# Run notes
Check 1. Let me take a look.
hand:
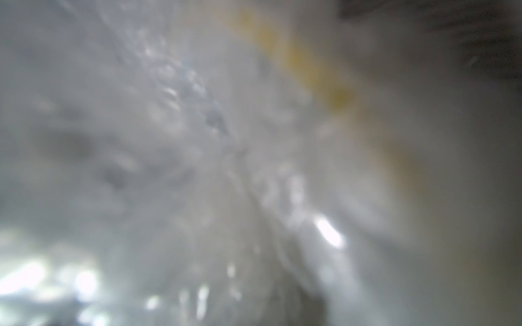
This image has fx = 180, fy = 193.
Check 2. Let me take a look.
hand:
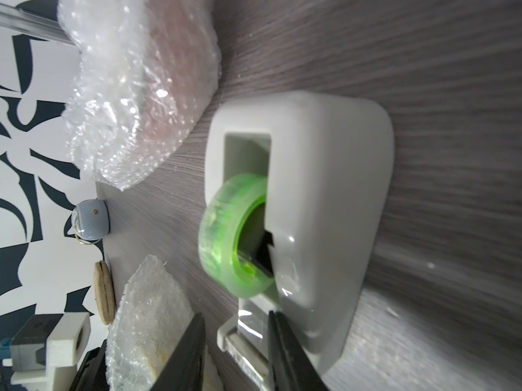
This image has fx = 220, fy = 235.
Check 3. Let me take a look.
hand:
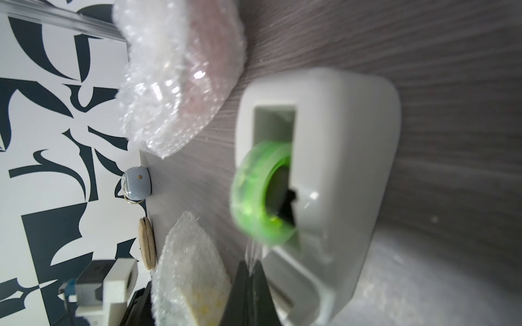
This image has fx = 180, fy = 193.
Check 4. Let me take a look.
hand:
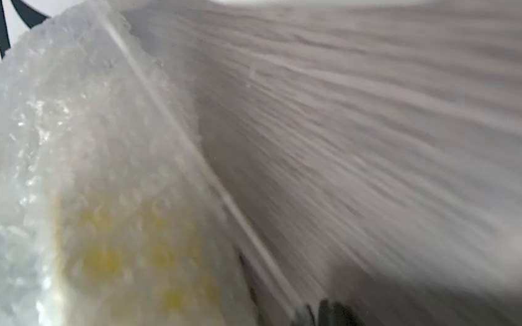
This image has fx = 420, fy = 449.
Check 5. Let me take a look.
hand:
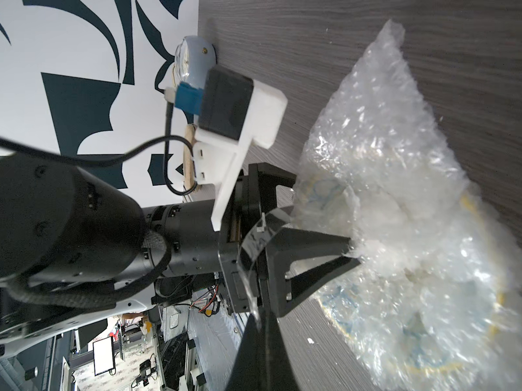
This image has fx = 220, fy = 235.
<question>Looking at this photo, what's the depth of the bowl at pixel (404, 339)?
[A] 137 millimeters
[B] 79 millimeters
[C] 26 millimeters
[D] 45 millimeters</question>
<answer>[A] 137 millimeters</answer>
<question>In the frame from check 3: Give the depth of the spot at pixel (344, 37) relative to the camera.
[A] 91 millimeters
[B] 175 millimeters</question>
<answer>[A] 91 millimeters</answer>
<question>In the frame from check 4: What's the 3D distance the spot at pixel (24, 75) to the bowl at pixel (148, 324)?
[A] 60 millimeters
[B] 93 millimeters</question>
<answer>[B] 93 millimeters</answer>
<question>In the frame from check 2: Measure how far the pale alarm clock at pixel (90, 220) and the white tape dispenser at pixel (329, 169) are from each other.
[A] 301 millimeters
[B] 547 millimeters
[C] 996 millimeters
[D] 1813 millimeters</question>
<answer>[B] 547 millimeters</answer>
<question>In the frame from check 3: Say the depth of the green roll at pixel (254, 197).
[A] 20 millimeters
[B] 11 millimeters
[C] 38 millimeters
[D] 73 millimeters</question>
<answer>[D] 73 millimeters</answer>
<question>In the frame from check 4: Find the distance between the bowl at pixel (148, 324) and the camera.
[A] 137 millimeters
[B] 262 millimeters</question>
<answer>[A] 137 millimeters</answer>
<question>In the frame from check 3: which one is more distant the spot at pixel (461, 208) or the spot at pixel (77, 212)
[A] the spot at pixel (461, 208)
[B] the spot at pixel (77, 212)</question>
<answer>[B] the spot at pixel (77, 212)</answer>
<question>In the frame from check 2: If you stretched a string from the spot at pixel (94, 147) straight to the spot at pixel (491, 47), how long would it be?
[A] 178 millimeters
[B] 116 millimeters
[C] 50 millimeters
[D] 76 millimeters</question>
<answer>[A] 178 millimeters</answer>
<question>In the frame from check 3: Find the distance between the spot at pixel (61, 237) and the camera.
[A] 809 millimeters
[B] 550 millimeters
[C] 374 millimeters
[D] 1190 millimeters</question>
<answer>[B] 550 millimeters</answer>
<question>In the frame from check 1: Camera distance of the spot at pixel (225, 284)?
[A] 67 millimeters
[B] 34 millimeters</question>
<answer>[A] 67 millimeters</answer>
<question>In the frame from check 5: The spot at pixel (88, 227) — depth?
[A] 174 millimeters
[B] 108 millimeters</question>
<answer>[B] 108 millimeters</answer>
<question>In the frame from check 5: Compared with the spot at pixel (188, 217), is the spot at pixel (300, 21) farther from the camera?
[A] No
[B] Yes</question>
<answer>[B] Yes</answer>
